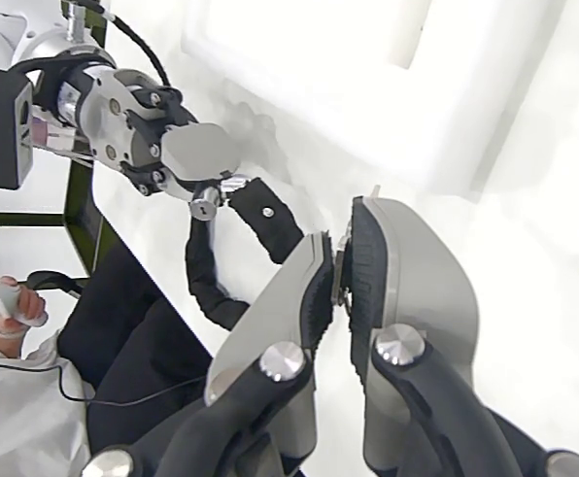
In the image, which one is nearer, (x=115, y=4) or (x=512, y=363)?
(x=512, y=363)

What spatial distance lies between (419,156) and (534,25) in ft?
0.276

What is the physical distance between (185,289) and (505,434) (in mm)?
498

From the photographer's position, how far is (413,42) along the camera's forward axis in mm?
245

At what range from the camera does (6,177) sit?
30.6 centimetres

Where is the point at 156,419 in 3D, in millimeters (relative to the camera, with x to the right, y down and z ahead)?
(-222, 299, 795)

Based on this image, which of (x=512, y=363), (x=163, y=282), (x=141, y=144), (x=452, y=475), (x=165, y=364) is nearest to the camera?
(x=452, y=475)

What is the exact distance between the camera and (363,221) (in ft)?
0.379

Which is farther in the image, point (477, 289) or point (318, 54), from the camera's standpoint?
point (318, 54)

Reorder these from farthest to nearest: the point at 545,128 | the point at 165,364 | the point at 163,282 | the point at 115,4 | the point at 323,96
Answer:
the point at 165,364 > the point at 115,4 > the point at 163,282 > the point at 323,96 > the point at 545,128

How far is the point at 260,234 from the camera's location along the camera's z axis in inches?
13.76

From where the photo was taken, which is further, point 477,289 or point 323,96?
point 323,96

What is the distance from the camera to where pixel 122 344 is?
92.5 centimetres

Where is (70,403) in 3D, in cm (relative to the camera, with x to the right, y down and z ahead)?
(-39.7, 30.0, 88.5)

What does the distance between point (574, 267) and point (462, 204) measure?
0.233 ft

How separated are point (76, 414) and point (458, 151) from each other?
34.73 inches

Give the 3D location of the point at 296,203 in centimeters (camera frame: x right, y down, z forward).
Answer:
(0.2, -2.7, 37.5)

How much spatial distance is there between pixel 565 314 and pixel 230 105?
34.6cm

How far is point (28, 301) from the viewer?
33.64 inches

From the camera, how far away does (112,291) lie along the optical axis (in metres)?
0.913

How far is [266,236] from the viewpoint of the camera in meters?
0.349

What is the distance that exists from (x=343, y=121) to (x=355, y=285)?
176 millimetres

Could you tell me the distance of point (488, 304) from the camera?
245 mm
